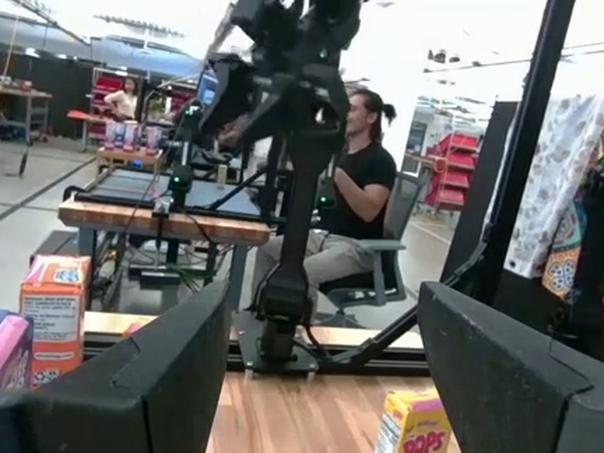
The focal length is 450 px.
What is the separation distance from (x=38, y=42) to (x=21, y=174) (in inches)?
61.00

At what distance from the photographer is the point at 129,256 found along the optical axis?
3.019 metres

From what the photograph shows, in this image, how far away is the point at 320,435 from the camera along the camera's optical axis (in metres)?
0.629

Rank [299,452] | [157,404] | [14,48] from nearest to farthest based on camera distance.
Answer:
[157,404] < [299,452] < [14,48]

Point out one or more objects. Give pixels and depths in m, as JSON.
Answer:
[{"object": "seated person", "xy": [350, 209], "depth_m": 2.350}]

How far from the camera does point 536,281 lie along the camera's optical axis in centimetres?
329.9

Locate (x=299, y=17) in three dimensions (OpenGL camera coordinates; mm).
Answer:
(-2, 218, -471)

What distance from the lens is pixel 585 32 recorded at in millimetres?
3642

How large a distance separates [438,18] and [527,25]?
0.876m

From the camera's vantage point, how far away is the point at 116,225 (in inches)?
66.34

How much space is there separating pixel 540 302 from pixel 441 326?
11.712ft

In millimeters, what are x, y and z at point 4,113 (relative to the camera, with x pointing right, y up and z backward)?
(-3549, 1343, -5259)

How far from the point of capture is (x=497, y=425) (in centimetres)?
7.5

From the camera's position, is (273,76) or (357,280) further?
(357,280)

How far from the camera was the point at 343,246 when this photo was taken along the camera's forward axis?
2.430m

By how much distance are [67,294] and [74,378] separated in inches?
11.43

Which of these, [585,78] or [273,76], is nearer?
[273,76]

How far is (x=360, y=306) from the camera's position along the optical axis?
2753 millimetres
